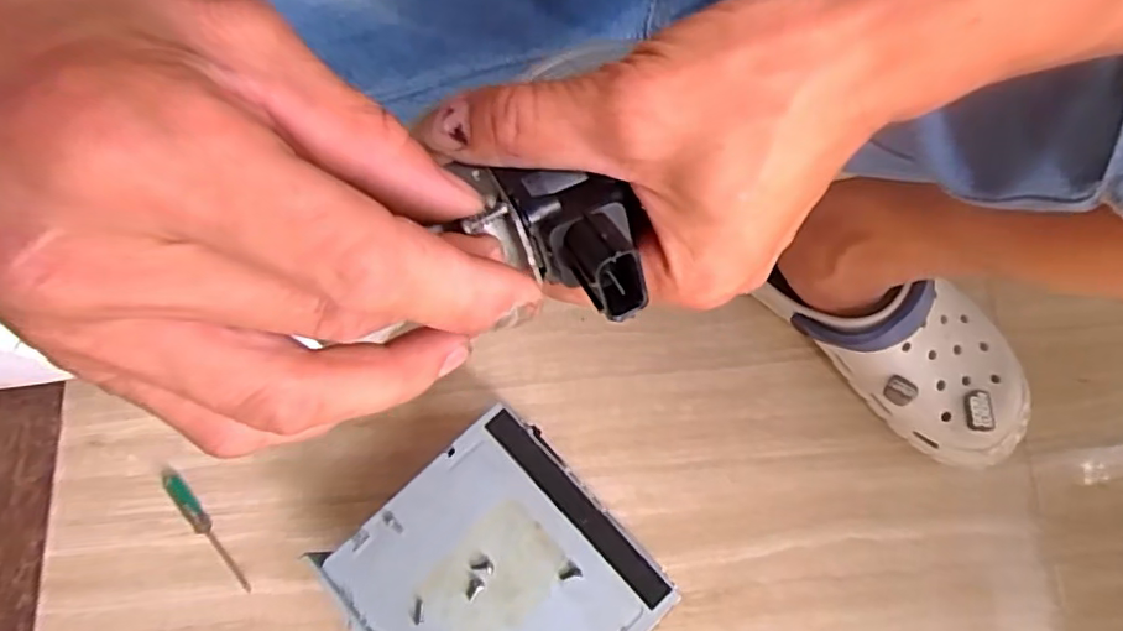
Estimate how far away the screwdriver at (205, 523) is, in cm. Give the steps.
Edge pixels: (163, 468), (249, 591)
True size across the view: about 11.5 cm
Apparent size = sqrt((249 - 163)^2 + (591 - 468)^2) = 150 px
Focal length: about 710 px
Depth = focal length * true size / apparent size = 710 * 11.5 / 150 = 54.4 cm
